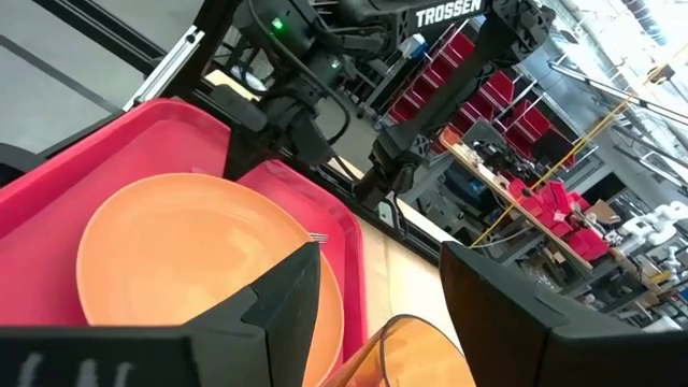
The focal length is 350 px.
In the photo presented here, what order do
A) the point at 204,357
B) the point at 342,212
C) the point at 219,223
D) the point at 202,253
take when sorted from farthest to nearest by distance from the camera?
the point at 342,212 > the point at 219,223 > the point at 202,253 > the point at 204,357

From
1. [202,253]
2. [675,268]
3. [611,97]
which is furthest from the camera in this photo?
[611,97]

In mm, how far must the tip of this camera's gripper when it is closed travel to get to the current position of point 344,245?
419

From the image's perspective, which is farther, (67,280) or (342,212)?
(342,212)

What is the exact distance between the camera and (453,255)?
94 mm

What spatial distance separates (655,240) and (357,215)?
316.1cm

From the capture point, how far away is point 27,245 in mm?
253

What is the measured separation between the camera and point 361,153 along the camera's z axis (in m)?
3.33

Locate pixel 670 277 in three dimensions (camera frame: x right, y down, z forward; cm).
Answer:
(276.2, 69.7, 291.6)

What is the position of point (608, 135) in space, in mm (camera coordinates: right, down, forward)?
(3343, -758, 4346)

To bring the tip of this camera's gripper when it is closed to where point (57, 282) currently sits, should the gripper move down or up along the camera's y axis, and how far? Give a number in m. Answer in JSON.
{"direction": "down", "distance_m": 0.044}

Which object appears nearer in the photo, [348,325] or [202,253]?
[202,253]

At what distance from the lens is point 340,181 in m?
0.64

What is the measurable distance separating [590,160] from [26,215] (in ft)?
17.76

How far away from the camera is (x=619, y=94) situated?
3.98 meters

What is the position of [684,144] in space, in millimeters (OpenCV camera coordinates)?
(3957, -598, 4009)

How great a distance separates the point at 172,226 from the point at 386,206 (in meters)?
0.41

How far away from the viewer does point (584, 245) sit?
2.64 m

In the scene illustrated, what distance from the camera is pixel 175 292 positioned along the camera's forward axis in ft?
0.97

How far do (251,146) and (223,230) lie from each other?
10.8cm

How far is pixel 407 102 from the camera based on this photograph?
13.189 ft

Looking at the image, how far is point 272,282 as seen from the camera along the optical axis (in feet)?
0.24

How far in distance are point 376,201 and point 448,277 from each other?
0.53 m

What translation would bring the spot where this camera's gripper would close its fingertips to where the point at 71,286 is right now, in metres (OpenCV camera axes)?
(-0.212, 0.048, 0.143)

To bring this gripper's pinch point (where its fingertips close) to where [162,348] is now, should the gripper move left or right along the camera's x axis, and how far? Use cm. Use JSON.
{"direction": "left", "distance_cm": 2.9}

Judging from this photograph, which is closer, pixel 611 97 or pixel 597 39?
pixel 597 39

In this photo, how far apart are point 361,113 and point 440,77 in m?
0.98
